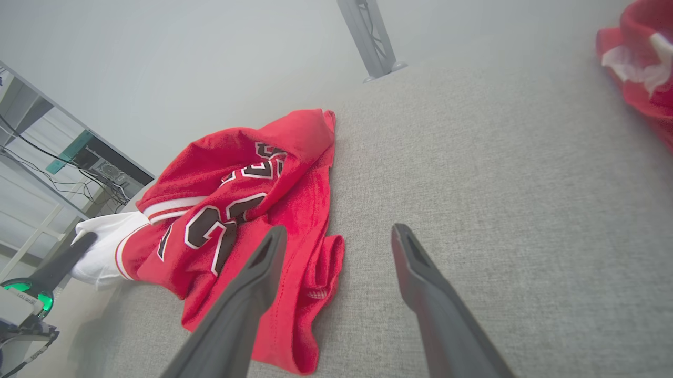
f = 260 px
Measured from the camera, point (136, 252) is 25.1 centimetres away.
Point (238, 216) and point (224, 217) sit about 1.4 centimetres from each other.
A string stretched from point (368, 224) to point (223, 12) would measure 63.5 centimetres.
